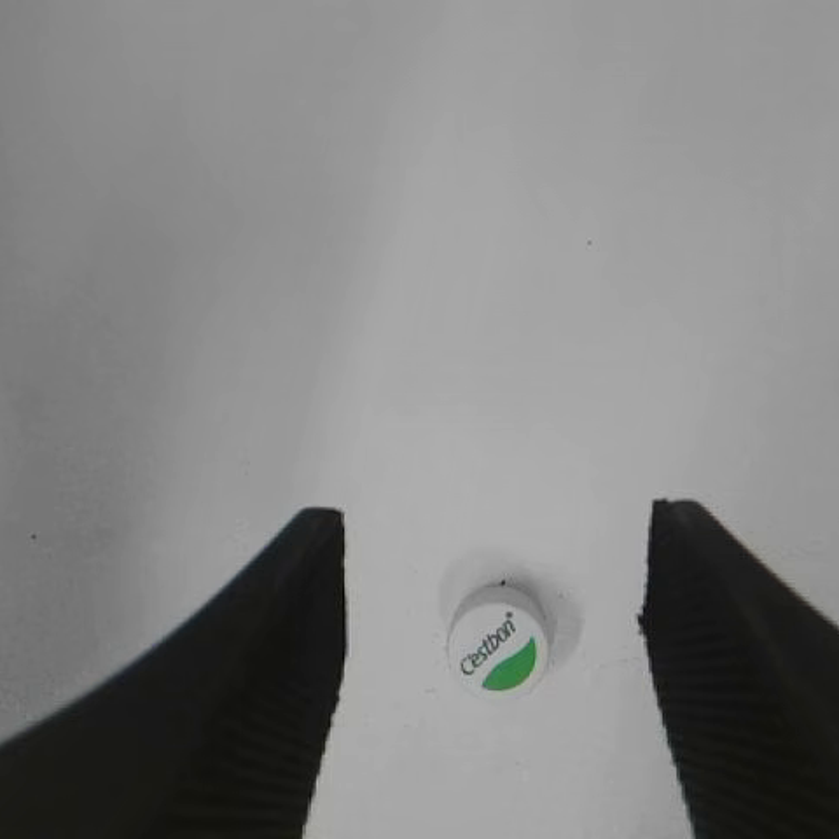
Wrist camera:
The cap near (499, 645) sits 5.6in from the gripper's fingertips.
